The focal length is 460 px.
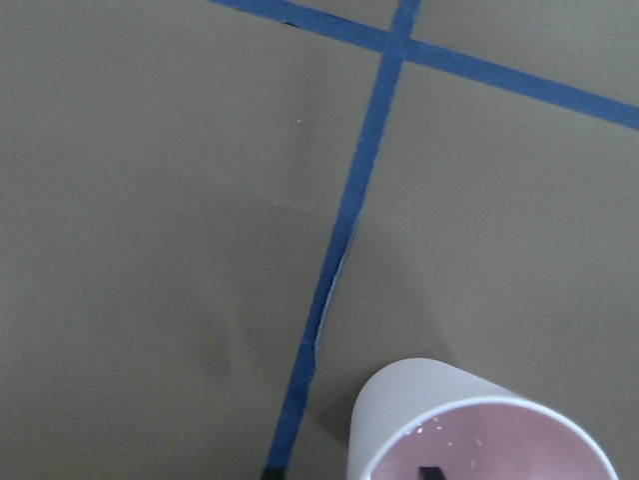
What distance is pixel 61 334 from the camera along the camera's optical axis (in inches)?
7.96

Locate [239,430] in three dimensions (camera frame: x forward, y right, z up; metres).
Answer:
(0.204, -0.036, -0.082)

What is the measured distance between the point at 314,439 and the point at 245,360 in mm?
46

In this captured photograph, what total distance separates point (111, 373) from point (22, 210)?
3.18 inches

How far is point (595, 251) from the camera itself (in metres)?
0.209

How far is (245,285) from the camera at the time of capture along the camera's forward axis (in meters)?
0.204

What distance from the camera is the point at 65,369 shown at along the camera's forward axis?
0.663 ft

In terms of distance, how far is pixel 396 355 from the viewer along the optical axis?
207mm

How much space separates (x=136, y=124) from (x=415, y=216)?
0.129 metres

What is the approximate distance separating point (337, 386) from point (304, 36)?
15.5cm

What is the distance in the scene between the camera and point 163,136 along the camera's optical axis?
20.3 centimetres

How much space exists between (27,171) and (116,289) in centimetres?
6.4

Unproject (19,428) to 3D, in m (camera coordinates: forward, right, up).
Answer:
(0.201, -0.131, -0.081)

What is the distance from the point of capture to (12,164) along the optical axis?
201 mm

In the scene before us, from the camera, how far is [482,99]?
0.207m

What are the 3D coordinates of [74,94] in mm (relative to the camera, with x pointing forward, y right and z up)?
(202, -107, 65)

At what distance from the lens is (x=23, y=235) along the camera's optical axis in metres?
0.202

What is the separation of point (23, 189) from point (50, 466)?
0.398 ft
